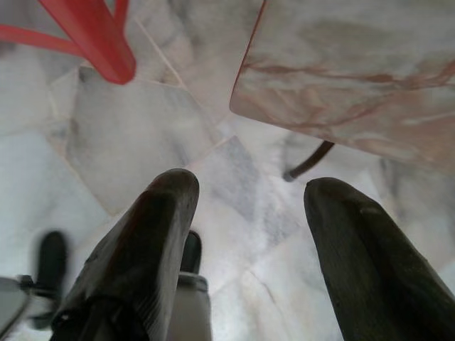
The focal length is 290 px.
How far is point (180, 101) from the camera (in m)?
0.675
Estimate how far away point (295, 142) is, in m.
0.709
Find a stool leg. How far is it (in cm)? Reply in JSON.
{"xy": [87, 21], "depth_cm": 44.8}
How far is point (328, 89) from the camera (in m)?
0.297
